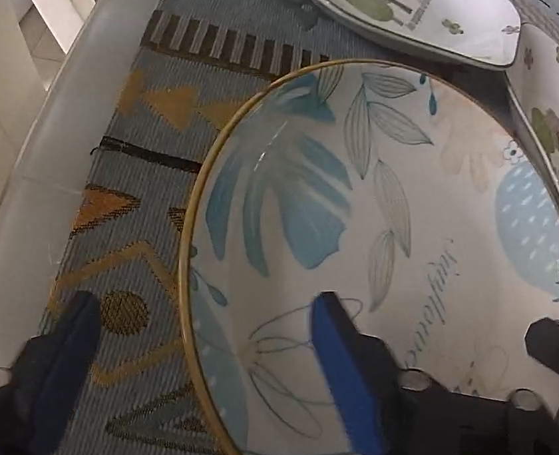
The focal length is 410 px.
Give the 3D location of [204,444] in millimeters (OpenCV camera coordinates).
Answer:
(-23, 78, 131)

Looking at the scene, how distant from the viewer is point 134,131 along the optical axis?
160mm

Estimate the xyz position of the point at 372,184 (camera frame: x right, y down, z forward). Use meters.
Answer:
(0.042, -0.018, 0.180)

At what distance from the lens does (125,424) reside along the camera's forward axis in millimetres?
124

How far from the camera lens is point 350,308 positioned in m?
0.16

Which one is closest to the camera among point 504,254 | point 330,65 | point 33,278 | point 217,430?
point 217,430

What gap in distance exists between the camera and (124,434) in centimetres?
12.3

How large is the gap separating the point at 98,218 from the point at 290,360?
8.9 centimetres

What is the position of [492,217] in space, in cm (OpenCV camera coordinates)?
(11.4, -0.3, 19.6)

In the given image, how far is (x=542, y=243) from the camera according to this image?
0.613 ft

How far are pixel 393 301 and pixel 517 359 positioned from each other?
8.1 centimetres

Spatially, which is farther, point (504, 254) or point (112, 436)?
point (504, 254)

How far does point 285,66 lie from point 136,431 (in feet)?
0.58

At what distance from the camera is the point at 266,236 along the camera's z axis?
153 millimetres

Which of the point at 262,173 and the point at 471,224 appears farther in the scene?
the point at 471,224

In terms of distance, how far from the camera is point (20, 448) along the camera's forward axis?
5.6 cm

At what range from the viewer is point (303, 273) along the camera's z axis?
0.511ft

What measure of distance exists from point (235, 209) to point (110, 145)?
0.06 m

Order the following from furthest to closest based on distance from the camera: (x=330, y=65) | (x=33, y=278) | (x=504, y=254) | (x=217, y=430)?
(x=504, y=254)
(x=330, y=65)
(x=33, y=278)
(x=217, y=430)

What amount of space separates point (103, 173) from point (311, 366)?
0.358 ft

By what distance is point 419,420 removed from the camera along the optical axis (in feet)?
0.24

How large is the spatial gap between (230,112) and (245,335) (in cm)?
9.8

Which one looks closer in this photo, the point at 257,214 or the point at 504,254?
the point at 257,214
